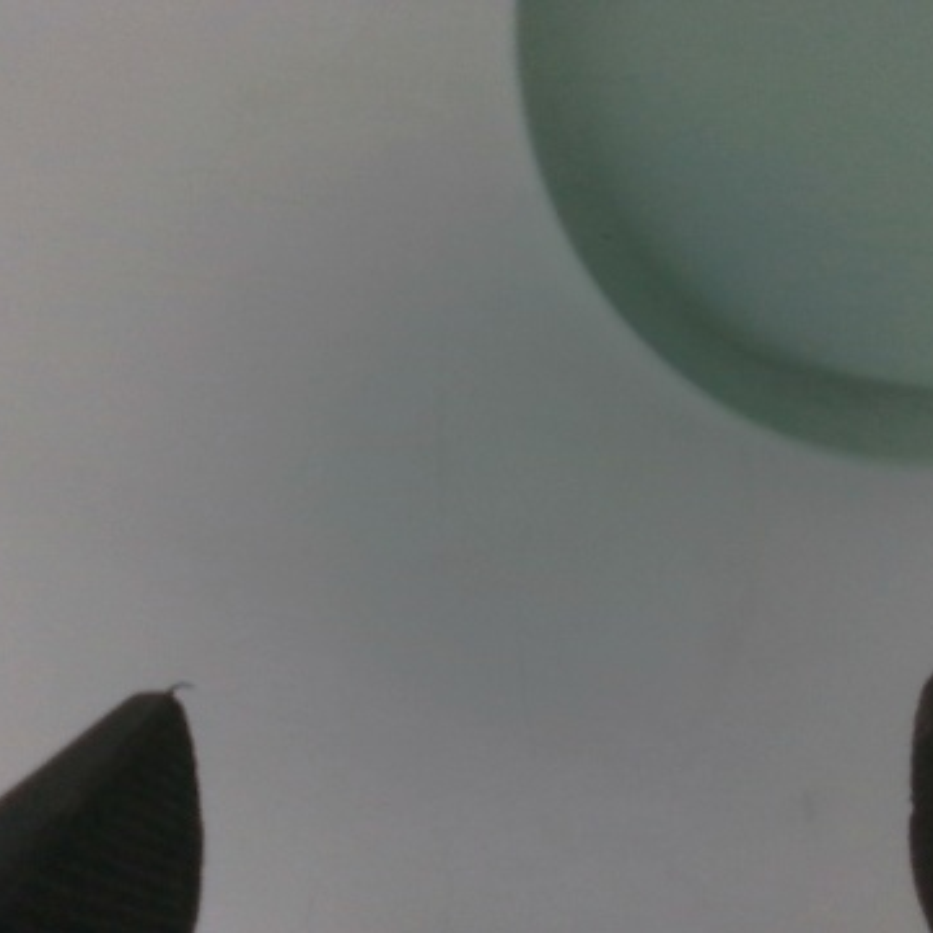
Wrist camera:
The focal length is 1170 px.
1. My fingers need to get to the green bowl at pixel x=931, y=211. Left or right, up or down, forward or back, by how much each?
Right by 9.3cm, then up by 2.5cm, then forward by 17.7cm
